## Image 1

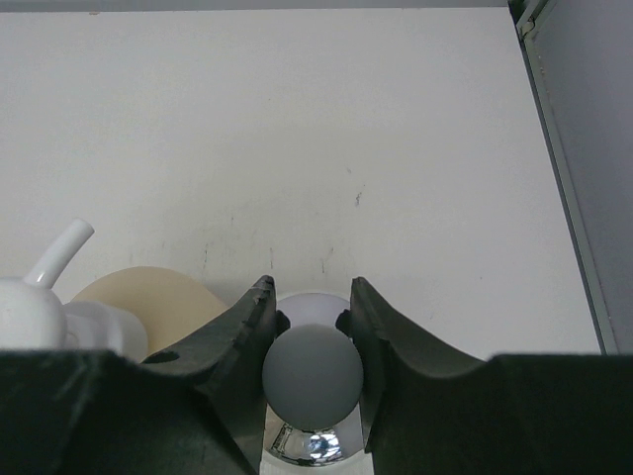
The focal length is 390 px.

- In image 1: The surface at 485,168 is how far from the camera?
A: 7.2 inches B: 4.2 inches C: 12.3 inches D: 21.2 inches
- C: 12.3 inches
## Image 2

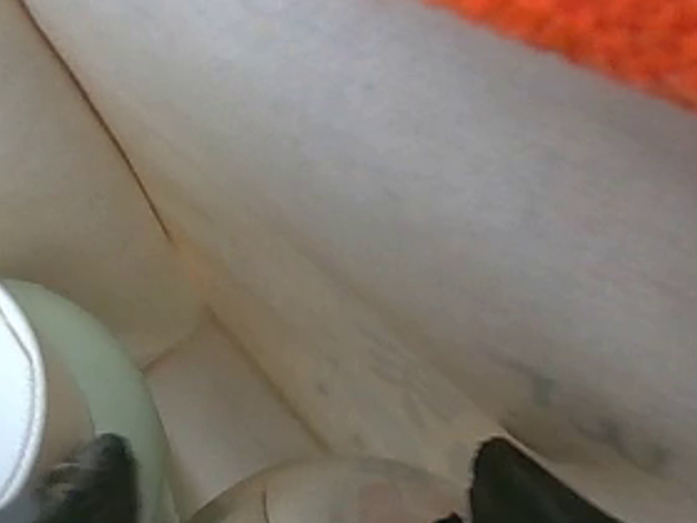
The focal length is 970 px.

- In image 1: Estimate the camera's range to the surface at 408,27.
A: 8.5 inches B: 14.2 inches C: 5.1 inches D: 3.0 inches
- B: 14.2 inches
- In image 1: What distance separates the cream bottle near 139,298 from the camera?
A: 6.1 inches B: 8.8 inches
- A: 6.1 inches
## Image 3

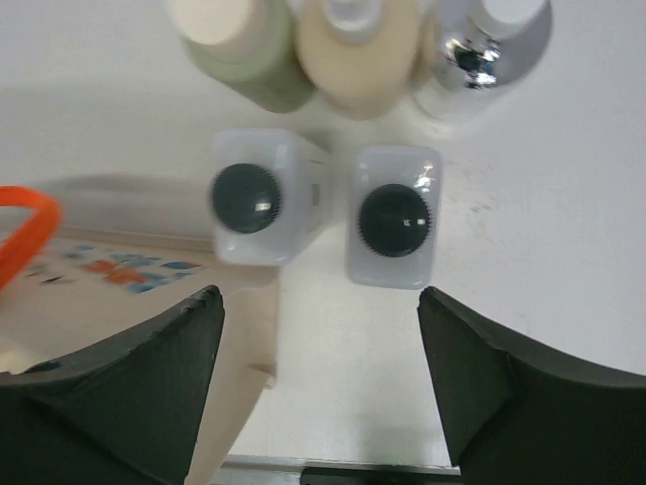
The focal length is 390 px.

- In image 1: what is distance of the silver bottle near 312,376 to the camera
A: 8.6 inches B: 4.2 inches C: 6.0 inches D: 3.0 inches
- B: 4.2 inches
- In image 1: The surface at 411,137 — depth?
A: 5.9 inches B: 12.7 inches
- B: 12.7 inches
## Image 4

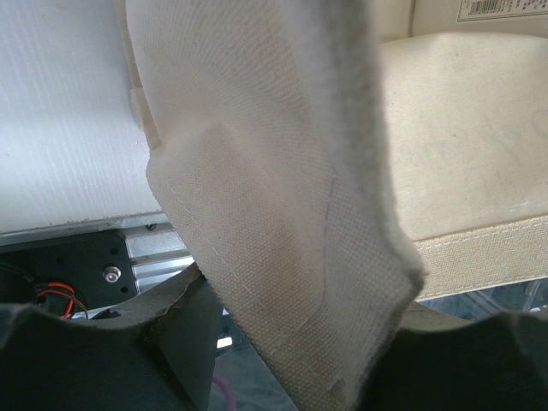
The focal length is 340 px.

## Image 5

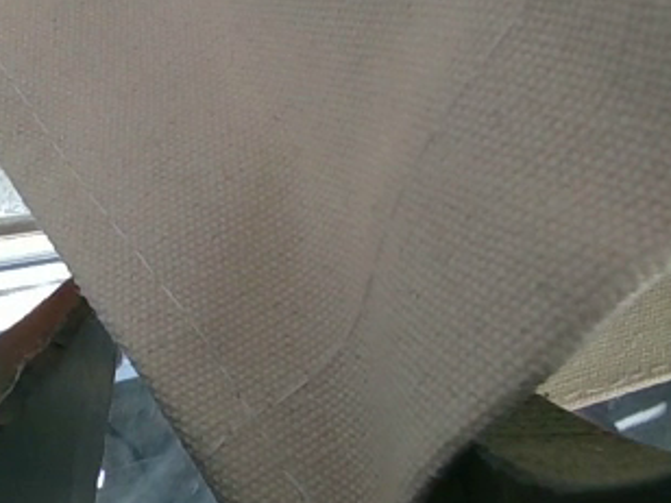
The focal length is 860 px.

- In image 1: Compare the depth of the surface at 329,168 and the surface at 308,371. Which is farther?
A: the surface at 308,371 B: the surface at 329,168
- B: the surface at 329,168
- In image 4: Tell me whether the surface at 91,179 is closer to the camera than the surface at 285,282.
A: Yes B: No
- B: No
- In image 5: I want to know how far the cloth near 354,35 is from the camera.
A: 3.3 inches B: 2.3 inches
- A: 3.3 inches
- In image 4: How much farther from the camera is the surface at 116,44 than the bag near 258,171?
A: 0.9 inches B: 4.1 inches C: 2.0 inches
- B: 4.1 inches
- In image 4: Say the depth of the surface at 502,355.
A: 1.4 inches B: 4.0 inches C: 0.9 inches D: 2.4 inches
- A: 1.4 inches
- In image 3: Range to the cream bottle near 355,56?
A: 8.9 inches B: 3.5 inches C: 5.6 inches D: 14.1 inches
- A: 8.9 inches
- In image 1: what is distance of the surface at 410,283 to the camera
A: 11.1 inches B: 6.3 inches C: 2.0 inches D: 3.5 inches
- A: 11.1 inches
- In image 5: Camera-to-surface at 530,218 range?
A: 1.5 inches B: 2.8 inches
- B: 2.8 inches
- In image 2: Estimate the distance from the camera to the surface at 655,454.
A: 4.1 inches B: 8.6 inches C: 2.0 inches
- A: 4.1 inches
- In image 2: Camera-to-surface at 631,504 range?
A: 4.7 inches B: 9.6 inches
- A: 4.7 inches
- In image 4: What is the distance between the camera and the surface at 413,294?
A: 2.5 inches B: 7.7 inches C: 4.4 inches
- A: 2.5 inches
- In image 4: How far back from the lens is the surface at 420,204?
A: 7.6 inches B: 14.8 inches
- A: 7.6 inches
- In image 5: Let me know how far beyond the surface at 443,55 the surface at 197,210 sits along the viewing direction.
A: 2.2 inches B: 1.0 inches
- B: 1.0 inches
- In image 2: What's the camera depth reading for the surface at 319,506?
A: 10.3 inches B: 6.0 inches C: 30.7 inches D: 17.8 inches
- B: 6.0 inches
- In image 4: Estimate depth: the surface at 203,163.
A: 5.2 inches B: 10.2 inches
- A: 5.2 inches
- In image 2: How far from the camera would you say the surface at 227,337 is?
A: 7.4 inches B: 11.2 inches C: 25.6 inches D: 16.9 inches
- B: 11.2 inches
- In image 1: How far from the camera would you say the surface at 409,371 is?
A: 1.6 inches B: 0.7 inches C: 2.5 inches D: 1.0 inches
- C: 2.5 inches
